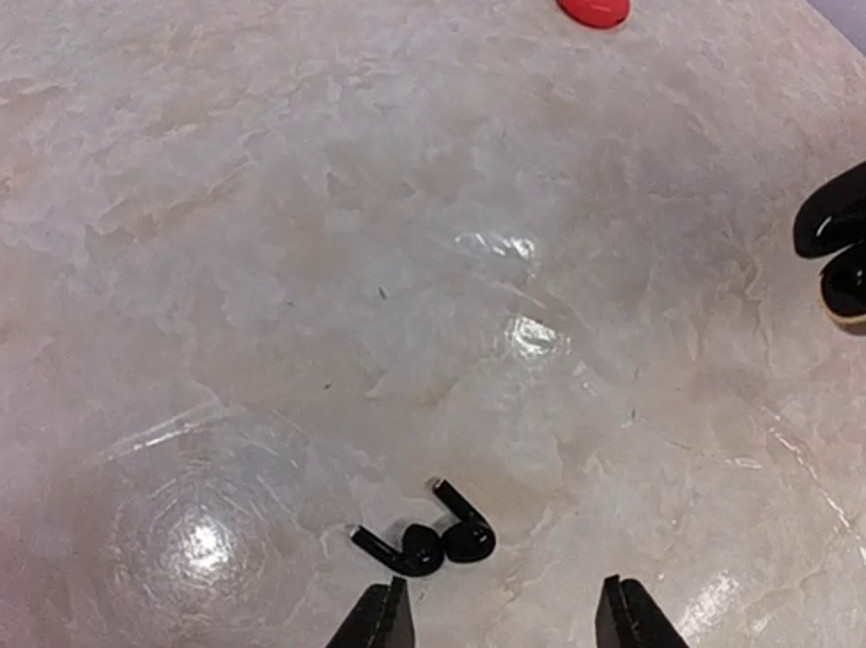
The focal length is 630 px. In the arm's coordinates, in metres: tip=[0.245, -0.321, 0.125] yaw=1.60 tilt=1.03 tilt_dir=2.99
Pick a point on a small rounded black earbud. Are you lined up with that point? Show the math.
Small rounded black earbud: pixel (420, 558)
Going straight down, the gripper lands at: (406, 624)
Error right in the picture ~ 0.004 m
Error up in the picture ~ 0.023 m
Picture right, in the arm's axes = (cos(yaw), sin(yaw)) = (cos(1.60), sin(1.60)) = (-0.029, 1.000)
Picture up, in the arm's axes = (-sin(yaw), cos(yaw)) = (-1.000, -0.029)
Move = error right * picture right + error up * picture up = 0.004 * (-0.029, 1.000) + 0.023 * (-1.000, -0.029) = (-0.023, 0.003) m
Goal = tip + move = (0.245, -0.321) + (-0.023, 0.003) = (0.222, -0.318) m
Distance to move = sqrt((-0.023)**2 + 0.003**2) = 0.023 m
Lined up (within 0.02 m)? 0.023 >= 0.02, so no
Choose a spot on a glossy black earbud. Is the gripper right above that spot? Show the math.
Glossy black earbud: pixel (468, 540)
Going straight down, the gripper lands at: (406, 624)
Error right in the picture ~ 0.020 m
Error up in the picture ~ 0.029 m
Picture right, in the arm's axes = (cos(yaw), sin(yaw)) = (cos(1.60), sin(1.60)) = (-0.029, 1.000)
Picture up, in the arm's axes = (-sin(yaw), cos(yaw)) = (-1.000, -0.029)
Move = error right * picture right + error up * picture up = 0.020 * (-0.029, 1.000) + 0.029 * (-1.000, -0.029) = (-0.030, 0.019) m
Goal = tip + move = (0.245, -0.321) + (-0.030, 0.019) = (0.215, -0.302) m
Distance to move = sqrt((-0.030)**2 + 0.019**2) = 0.036 m
Lined up (within 0.02 m)? 0.036 >= 0.02, so no
